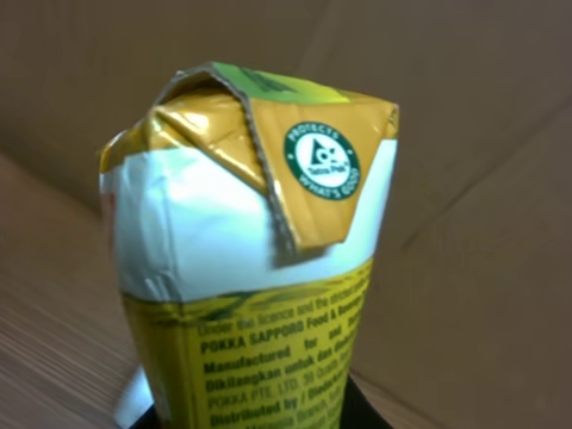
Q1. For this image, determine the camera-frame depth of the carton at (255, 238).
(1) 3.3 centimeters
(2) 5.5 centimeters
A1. 2

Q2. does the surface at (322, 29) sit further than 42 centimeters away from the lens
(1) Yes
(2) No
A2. 2

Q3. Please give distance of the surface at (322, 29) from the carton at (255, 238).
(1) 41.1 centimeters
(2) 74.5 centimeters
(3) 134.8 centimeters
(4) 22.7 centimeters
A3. 4

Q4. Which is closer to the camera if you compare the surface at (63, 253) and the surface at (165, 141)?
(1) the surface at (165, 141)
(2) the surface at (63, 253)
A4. 1

